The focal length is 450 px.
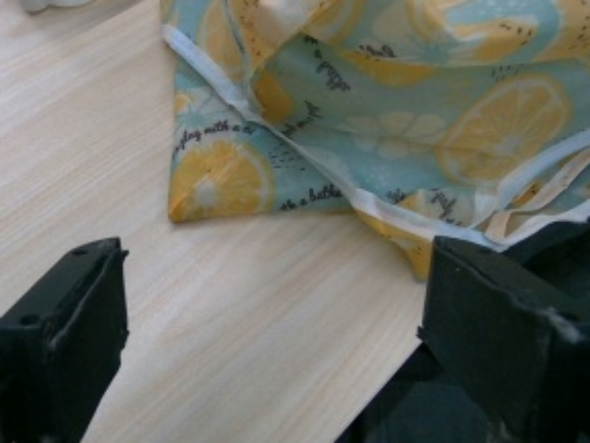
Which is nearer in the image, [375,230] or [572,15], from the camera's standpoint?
[572,15]

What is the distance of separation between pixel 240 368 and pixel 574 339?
118mm

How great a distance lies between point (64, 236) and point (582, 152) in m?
0.227

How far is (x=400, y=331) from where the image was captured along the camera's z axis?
0.593 feet

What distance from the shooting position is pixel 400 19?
0.410 feet

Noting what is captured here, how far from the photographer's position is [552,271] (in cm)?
25.4

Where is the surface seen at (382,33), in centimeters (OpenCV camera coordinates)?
(2.4, -5.3, 13.0)

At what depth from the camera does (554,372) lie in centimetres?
7.0

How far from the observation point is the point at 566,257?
0.850 ft

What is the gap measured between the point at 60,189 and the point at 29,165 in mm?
20

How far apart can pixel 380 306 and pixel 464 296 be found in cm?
9.6

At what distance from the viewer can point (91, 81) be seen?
21.0 centimetres

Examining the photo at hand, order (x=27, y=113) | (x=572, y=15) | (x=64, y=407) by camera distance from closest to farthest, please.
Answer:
1. (x=64, y=407)
2. (x=572, y=15)
3. (x=27, y=113)

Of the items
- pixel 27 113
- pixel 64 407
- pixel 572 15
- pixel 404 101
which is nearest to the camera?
pixel 64 407

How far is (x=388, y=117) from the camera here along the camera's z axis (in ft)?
0.561

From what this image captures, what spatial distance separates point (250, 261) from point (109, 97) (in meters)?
0.107

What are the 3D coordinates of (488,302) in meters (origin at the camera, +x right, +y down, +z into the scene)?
(0.034, 0.014, 0.082)

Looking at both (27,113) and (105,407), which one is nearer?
(105,407)

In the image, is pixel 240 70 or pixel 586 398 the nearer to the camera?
pixel 586 398

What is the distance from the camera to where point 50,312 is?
0.215ft

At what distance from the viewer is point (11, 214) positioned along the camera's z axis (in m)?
0.173

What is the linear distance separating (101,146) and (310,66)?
0.104 m

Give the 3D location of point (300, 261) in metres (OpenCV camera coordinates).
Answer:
(0.002, 0.017, 0.186)
